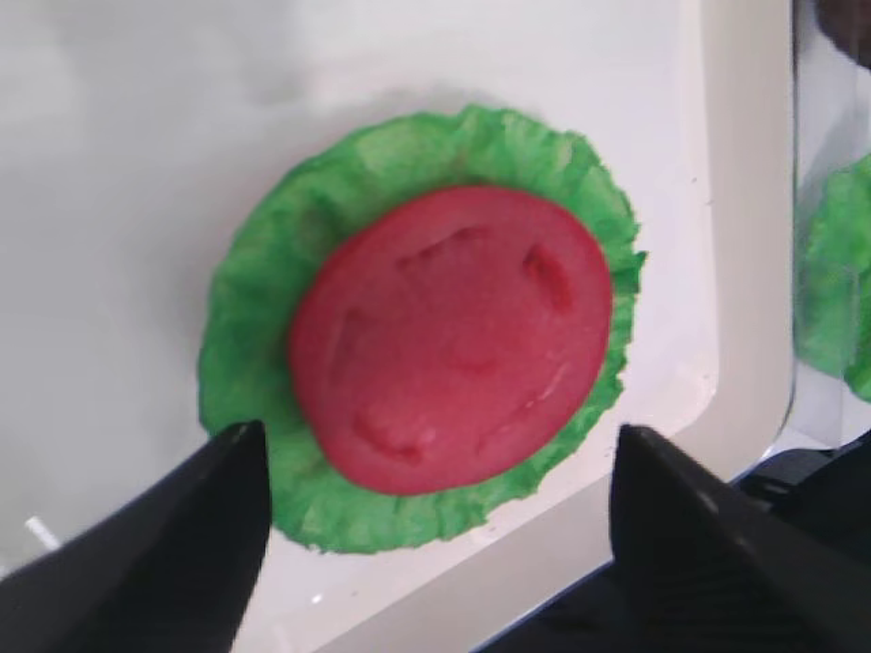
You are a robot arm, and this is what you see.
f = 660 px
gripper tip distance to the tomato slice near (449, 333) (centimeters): 4
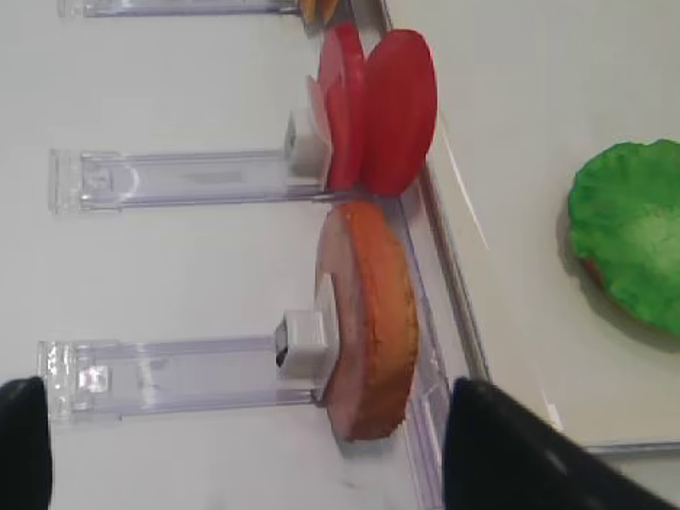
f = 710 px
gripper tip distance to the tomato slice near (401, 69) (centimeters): 24
